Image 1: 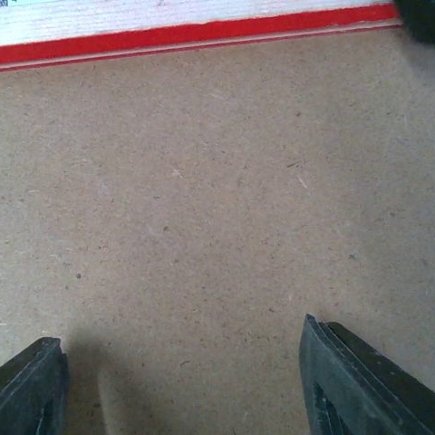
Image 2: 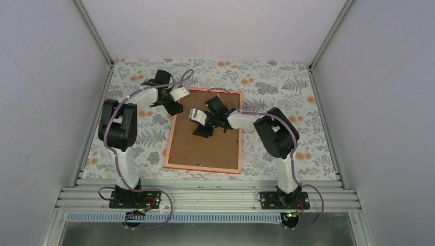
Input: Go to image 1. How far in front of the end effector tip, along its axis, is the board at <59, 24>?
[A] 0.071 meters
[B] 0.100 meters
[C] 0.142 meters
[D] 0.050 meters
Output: A
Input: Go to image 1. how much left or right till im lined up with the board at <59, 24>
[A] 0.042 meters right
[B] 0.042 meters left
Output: B
